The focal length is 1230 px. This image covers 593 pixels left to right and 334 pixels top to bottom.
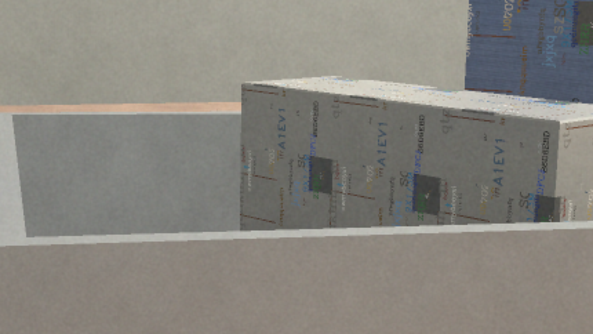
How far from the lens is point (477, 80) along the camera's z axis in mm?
804

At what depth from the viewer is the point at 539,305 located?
377 mm

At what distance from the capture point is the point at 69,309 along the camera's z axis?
1.123ft

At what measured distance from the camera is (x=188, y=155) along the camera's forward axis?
2.095ft

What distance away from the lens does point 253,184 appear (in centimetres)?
53.0

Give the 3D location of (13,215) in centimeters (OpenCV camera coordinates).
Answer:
(-8.6, 1.5, 37.4)

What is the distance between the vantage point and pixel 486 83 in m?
0.803

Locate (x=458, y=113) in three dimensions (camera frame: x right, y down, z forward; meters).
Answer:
(0.059, -0.019, 0.450)

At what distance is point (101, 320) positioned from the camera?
1.131ft

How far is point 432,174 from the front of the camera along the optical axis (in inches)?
18.14

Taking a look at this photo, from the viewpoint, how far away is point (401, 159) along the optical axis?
1.543 feet

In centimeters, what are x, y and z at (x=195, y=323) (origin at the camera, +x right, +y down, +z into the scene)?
(-2.9, 4.5, 35.1)
